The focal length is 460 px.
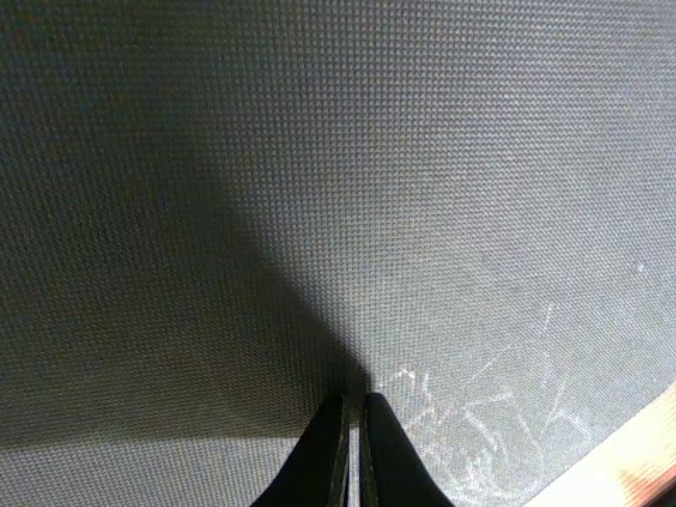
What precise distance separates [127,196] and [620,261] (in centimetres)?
9.3

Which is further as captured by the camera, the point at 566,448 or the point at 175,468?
the point at 566,448

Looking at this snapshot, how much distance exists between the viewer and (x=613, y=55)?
73 mm

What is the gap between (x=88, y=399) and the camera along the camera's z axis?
3.04 inches

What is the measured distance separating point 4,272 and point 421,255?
6.5cm

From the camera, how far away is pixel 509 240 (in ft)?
0.274

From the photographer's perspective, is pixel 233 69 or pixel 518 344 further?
pixel 518 344

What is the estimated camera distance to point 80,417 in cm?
7.8

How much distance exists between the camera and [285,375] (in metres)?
0.084

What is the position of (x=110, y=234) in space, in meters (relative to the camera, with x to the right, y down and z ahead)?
(-0.034, -0.003, 0.069)

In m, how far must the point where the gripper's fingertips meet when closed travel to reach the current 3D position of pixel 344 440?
0.018

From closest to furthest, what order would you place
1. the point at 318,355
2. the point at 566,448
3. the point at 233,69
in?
the point at 233,69
the point at 318,355
the point at 566,448

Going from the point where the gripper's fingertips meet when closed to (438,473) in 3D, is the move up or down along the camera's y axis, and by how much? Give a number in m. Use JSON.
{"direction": "down", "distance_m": 0.018}

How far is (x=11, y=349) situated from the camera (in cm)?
7.2

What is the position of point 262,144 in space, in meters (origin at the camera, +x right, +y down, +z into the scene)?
(-0.011, -0.016, 0.068)

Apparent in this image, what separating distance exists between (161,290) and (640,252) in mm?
93

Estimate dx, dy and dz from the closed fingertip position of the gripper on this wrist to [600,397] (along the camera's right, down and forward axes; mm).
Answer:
(63, 2, 15)

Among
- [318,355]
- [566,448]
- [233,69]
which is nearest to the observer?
[233,69]

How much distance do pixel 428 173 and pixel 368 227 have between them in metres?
0.013

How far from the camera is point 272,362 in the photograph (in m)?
0.082

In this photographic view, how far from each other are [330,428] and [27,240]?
0.177 feet

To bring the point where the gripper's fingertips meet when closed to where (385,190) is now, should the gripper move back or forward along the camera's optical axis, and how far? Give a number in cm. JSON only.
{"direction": "back", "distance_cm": 2.0}

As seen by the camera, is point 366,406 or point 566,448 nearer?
point 366,406

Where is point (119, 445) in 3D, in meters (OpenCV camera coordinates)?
(-0.039, 0.034, 0.082)

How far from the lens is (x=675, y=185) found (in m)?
0.088

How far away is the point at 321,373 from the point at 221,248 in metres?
0.031

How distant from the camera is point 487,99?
72mm
